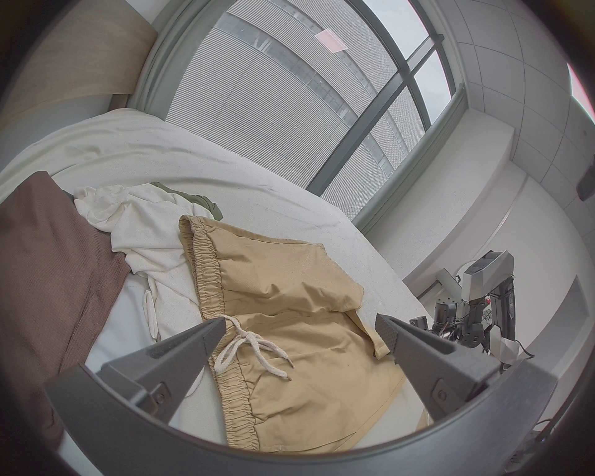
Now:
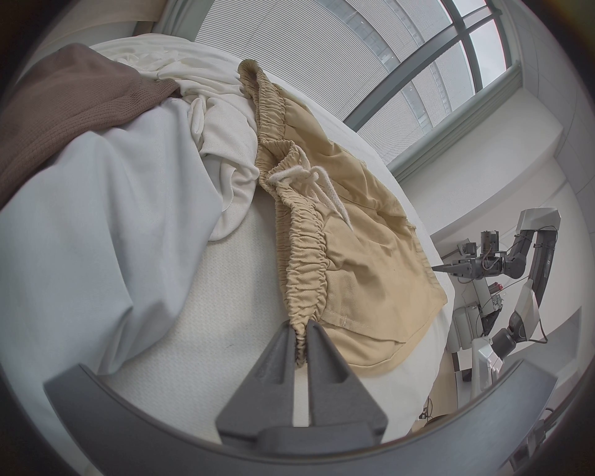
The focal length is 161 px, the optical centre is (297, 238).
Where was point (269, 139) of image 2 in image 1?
[210, 311]
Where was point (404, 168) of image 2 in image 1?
[372, 216]
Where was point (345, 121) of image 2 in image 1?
[311, 184]
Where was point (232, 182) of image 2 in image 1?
hidden
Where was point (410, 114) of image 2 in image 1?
[367, 168]
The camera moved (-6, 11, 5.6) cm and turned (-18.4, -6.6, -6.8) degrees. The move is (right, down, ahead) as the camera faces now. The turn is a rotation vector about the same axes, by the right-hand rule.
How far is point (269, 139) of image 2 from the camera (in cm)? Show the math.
In image 1: (210, 311)
Lens distortion: too large to triangulate
Depth by eye ~ 13.2 cm
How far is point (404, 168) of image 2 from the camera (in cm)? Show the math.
In image 1: (372, 216)
Lens distortion: too large to triangulate
Depth by eye ~ 153.5 cm
